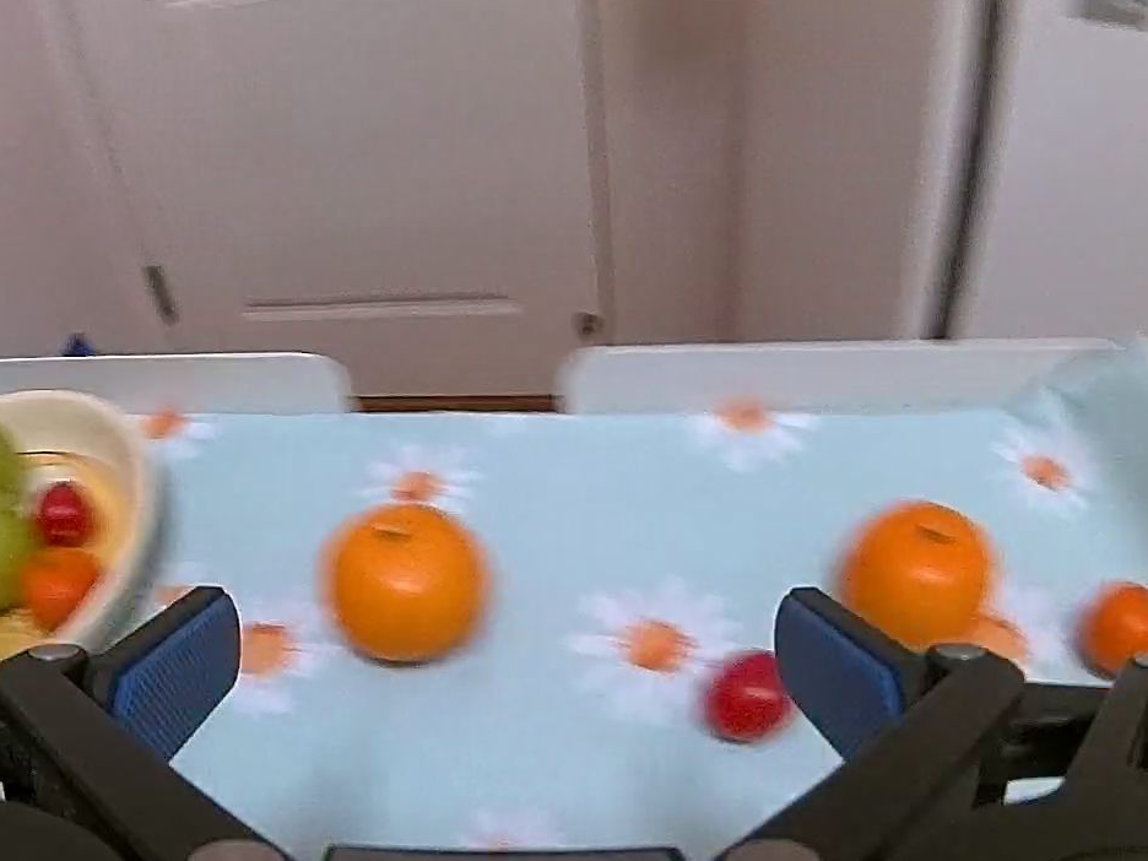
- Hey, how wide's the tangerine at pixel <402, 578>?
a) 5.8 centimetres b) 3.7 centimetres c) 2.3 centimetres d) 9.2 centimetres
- a
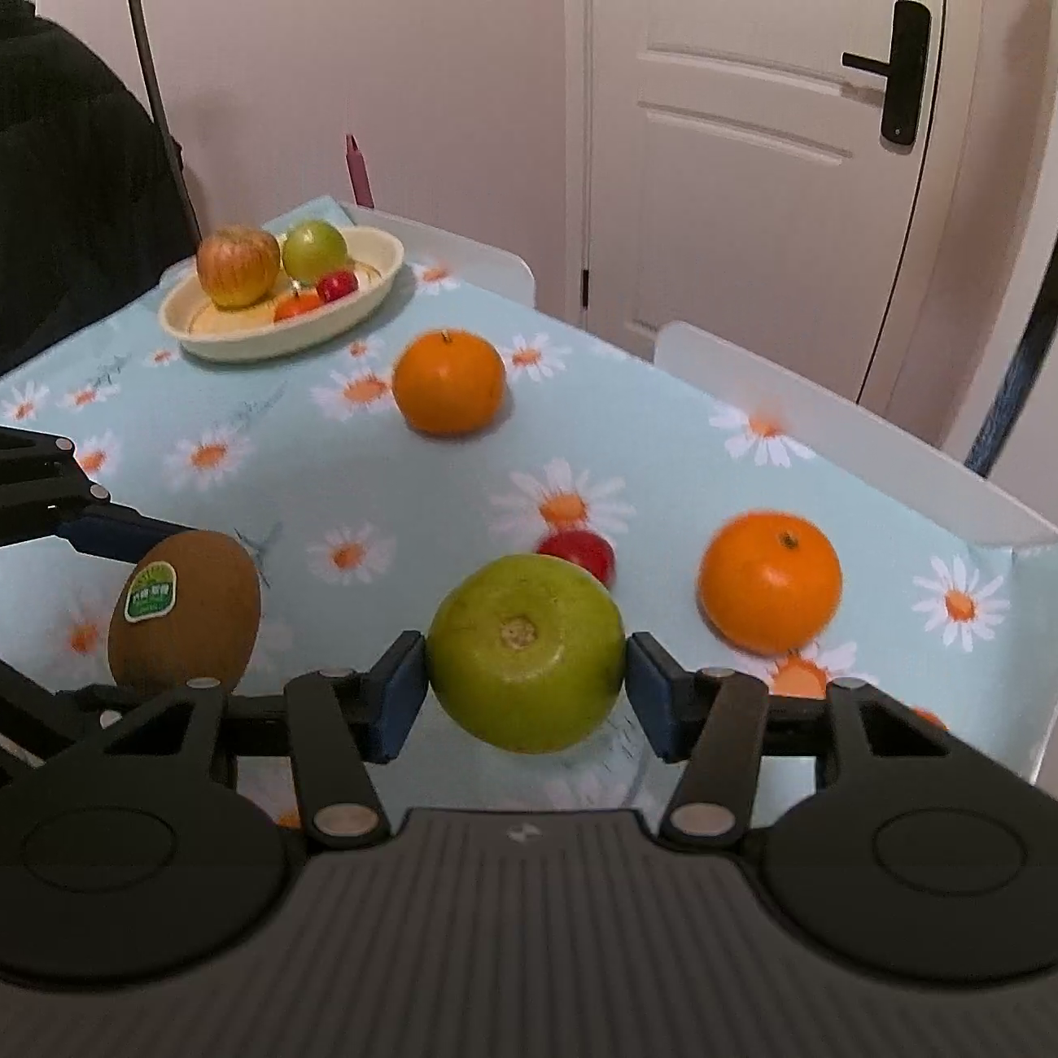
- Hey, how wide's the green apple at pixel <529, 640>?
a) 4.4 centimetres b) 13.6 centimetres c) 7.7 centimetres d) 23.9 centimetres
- a
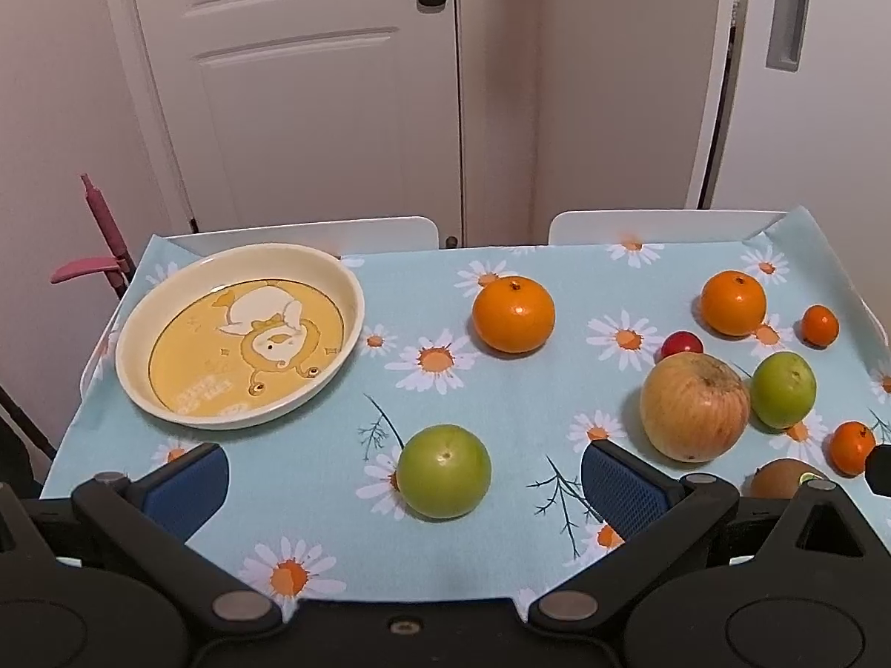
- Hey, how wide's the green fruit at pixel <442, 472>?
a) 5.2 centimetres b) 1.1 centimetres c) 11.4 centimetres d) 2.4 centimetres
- a
